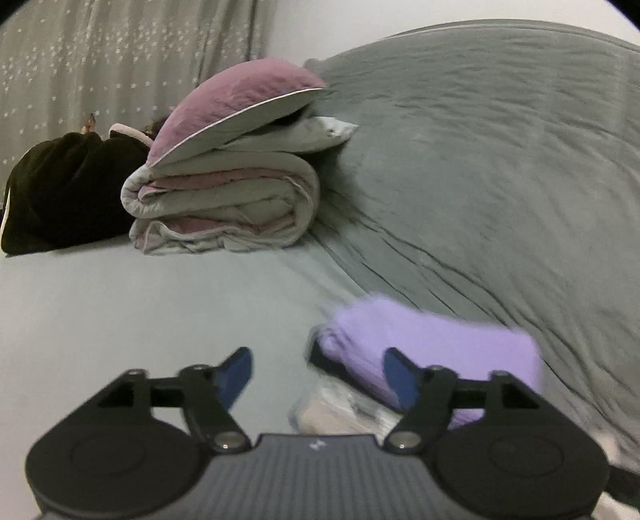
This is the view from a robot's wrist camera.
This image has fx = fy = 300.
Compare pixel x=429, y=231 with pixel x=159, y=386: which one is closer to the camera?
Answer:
Pixel x=159, y=386.
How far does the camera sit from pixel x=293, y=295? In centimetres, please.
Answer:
About 58.1 cm.
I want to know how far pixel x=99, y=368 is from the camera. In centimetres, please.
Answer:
About 34.8 cm.
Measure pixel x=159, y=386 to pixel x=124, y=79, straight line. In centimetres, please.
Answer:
About 225.5 cm.
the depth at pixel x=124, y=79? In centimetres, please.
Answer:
About 133.4 cm.
